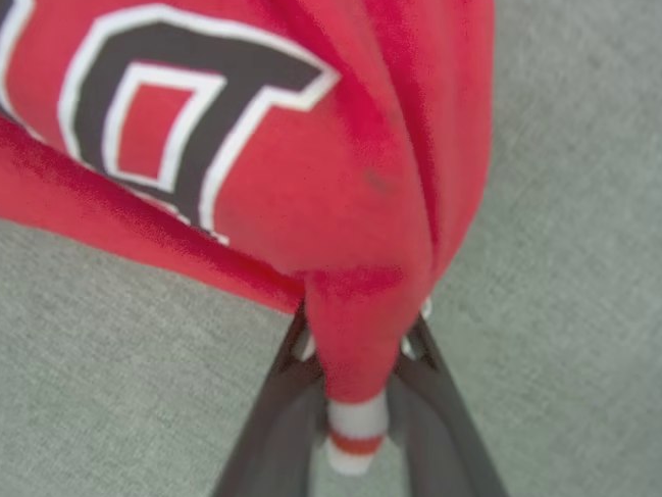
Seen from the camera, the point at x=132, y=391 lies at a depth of 139 millimetres.
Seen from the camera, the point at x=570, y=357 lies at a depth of 135 millimetres.
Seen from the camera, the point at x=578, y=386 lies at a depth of 137 millimetres.
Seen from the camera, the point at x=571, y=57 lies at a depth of 124 millimetres.
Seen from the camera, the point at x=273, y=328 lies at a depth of 134 millimetres.
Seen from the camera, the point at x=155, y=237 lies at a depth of 129 millimetres.
